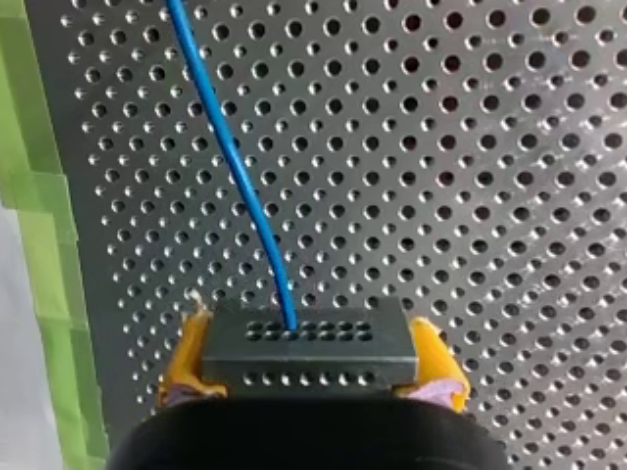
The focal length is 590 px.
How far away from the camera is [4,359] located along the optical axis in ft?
1.471

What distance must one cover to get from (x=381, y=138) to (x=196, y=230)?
12.8cm

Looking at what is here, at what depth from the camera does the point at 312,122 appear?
1.077 ft

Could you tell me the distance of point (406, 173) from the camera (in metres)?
0.334

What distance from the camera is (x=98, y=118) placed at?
0.351 m

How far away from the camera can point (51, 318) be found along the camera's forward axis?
16.43 inches

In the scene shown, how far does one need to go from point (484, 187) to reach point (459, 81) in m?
0.058

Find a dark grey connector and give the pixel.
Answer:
[310, 343]

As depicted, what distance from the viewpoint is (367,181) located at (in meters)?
0.337

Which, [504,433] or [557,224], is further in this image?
[504,433]

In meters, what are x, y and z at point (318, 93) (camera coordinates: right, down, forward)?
(0.003, -0.077, 0.321)

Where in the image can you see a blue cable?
(236, 165)

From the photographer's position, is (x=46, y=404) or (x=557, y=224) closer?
(x=557, y=224)

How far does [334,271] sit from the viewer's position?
36.1cm

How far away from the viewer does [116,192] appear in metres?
0.368

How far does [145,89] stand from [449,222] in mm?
189

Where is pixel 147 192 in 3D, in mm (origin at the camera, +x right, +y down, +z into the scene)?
(-102, -26, 364)

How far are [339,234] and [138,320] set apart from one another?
159 millimetres

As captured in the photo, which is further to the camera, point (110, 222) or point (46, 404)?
point (46, 404)
